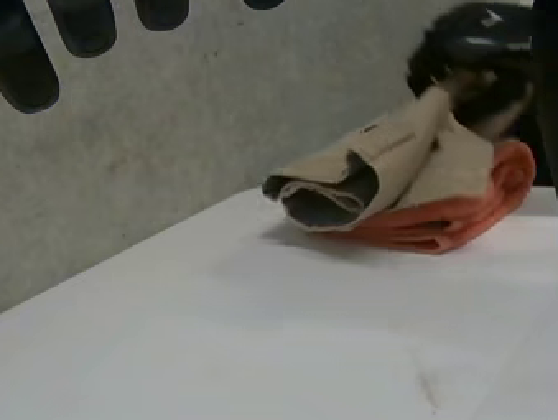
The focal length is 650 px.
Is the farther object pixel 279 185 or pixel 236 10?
pixel 236 10

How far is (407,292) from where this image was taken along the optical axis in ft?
1.825

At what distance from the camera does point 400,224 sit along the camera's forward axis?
2.094ft

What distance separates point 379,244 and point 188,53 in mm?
433

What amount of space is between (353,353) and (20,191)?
45.1 cm

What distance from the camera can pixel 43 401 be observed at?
498mm

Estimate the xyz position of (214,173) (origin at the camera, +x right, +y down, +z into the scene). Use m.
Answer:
(-0.096, -0.053, 0.978)

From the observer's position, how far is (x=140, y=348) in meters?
0.553

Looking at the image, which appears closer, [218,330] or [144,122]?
[218,330]

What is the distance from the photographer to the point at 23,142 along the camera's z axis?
0.738 metres

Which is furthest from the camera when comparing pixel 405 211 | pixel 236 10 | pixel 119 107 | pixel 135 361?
pixel 236 10

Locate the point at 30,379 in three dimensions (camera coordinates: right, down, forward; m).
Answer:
(-0.210, 0.144, 0.538)

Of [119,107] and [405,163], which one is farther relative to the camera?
[119,107]

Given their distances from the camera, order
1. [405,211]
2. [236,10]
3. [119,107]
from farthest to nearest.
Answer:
[236,10]
[119,107]
[405,211]

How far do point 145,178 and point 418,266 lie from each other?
42.4 cm

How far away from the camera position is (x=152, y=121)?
0.882 metres

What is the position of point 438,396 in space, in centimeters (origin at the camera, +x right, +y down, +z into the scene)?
(10.3, 12.0, 40.7)

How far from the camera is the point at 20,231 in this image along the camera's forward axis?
2.415 feet

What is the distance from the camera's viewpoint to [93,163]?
81.1 cm

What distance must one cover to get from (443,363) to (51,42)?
0.576 meters

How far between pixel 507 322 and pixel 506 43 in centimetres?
25.5

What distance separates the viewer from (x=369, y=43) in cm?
129.1

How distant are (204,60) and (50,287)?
0.396 m
